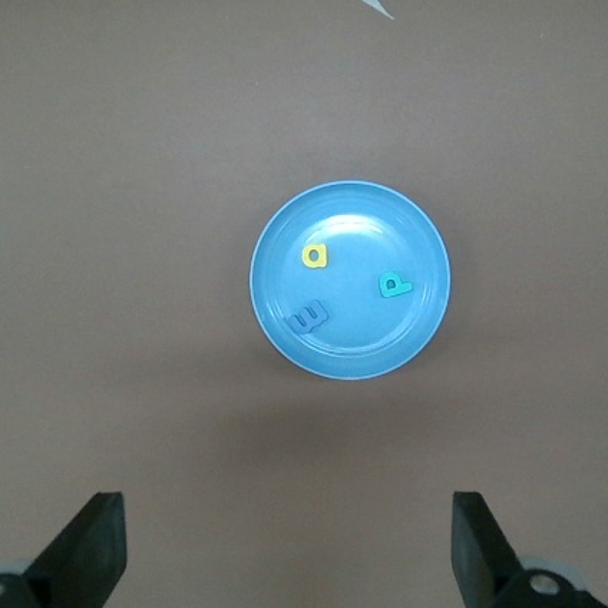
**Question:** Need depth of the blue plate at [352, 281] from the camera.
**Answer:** 0.567 metres

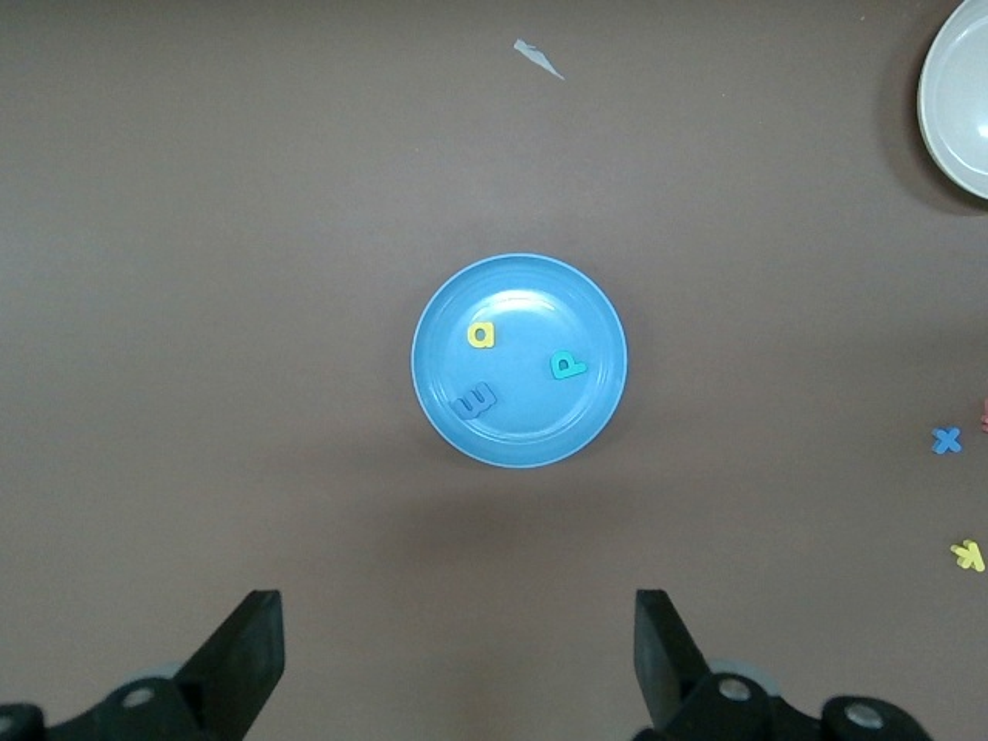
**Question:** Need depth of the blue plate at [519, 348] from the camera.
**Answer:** 0.565 metres

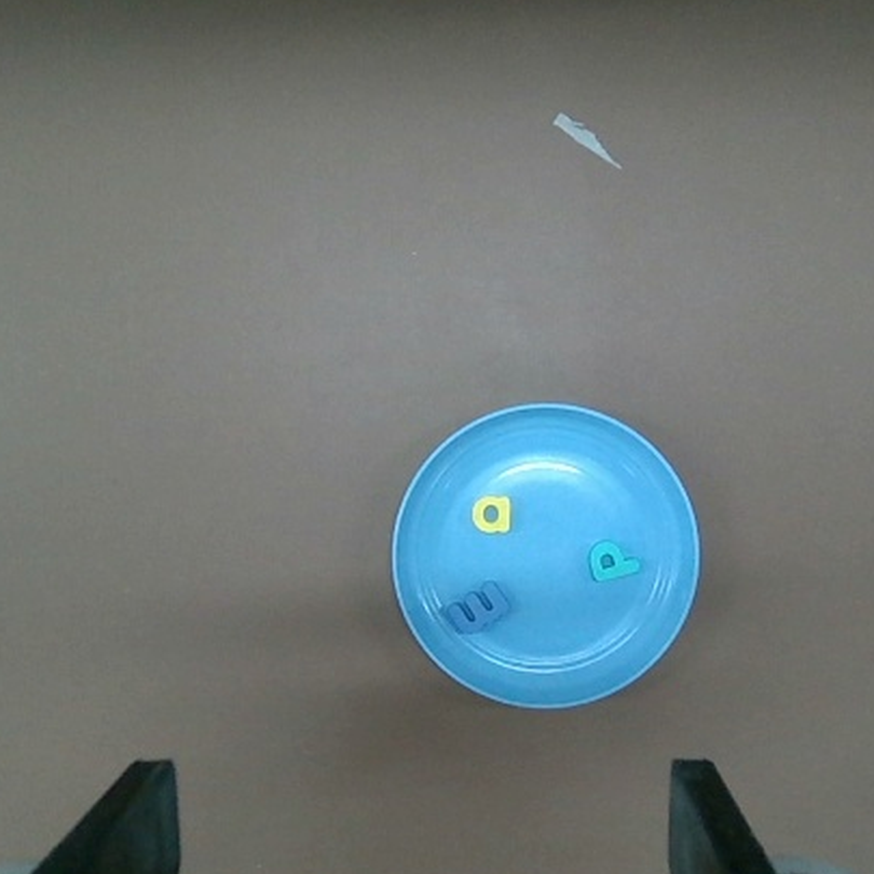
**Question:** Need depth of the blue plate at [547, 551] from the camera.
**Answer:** 0.556 metres

